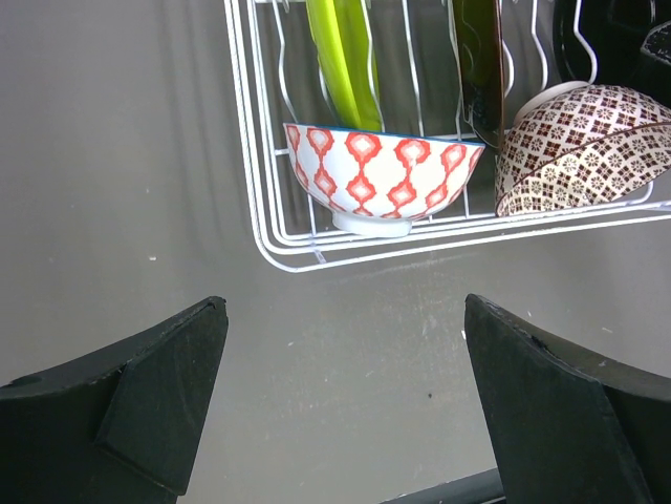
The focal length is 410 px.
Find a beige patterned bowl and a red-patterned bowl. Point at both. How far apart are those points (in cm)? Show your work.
Beige patterned bowl: pixel (594, 142), depth ≈ 23.0 cm
Red-patterned bowl: pixel (381, 181), depth ≈ 20.6 cm
Gap in the image plane ≈ 12.7 cm
Depth gap = 23.0 − 20.6 = 2.4 cm
Distance = √(gap in the image plane² + depth gap²) = √(12.7² + 2.4²) = 12.9 cm
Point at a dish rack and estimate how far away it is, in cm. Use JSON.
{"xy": [297, 238], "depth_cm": 31.6}
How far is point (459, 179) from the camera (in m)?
0.212
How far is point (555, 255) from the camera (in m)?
0.352
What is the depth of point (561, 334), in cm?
35.5
